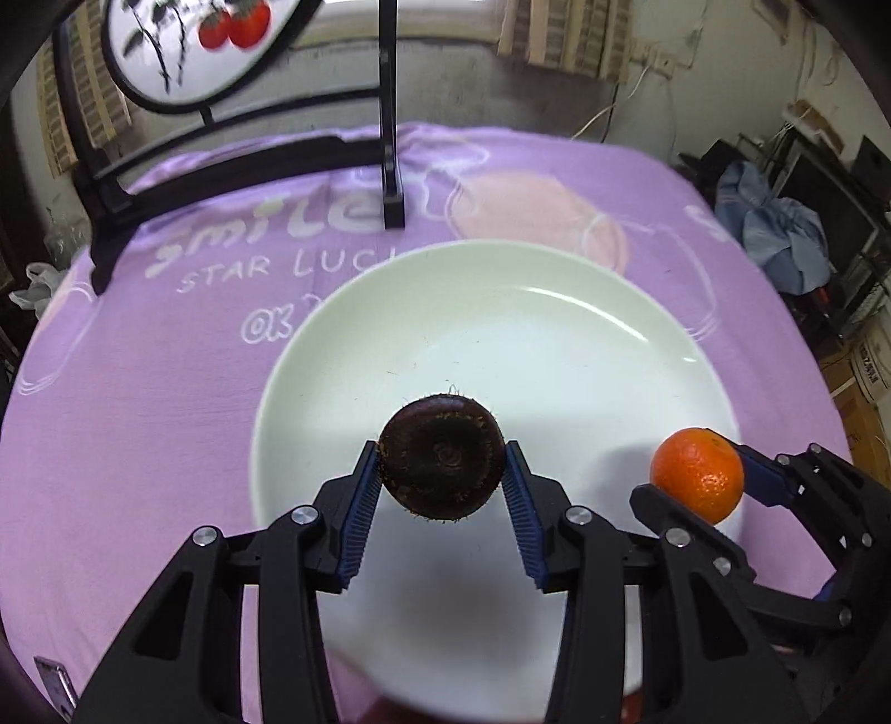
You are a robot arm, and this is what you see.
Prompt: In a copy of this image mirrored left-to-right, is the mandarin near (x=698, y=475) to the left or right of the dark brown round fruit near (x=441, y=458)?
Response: Left

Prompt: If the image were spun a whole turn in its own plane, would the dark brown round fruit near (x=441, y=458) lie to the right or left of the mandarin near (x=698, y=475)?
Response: Left

